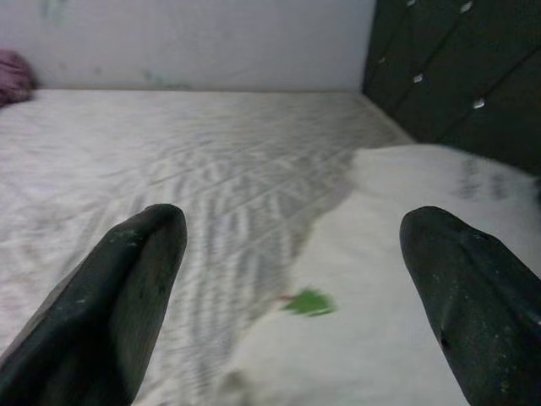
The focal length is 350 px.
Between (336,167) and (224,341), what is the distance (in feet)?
1.722

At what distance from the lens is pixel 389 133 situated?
3.365 ft

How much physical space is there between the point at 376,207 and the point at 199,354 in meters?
0.282

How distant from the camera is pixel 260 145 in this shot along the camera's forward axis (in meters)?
0.916

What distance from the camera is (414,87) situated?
38.14 inches

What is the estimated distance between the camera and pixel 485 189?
0.464 metres

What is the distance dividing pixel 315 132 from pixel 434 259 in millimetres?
954

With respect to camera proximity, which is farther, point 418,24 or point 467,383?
point 418,24

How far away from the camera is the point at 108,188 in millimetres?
723

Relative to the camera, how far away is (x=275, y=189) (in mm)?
745

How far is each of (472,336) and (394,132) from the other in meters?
1.041

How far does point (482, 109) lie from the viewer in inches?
28.45

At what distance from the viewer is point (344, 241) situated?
398mm

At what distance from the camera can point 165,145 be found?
893 mm

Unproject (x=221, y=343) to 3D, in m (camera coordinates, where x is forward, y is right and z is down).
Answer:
(0.431, -0.065, 0.176)

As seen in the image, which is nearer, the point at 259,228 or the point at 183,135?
the point at 259,228

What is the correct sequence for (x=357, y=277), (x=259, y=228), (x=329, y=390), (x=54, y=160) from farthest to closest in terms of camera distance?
(x=54, y=160) > (x=259, y=228) > (x=357, y=277) > (x=329, y=390)

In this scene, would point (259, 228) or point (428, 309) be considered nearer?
point (428, 309)

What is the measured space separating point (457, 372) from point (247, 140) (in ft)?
2.931

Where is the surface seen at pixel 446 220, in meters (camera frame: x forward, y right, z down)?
(0.086, 0.043, 0.005)

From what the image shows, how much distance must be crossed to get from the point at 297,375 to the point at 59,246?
469mm

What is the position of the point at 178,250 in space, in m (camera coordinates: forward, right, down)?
(0.101, -0.028, 0.014)

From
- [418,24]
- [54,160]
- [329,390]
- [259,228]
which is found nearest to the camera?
[329,390]
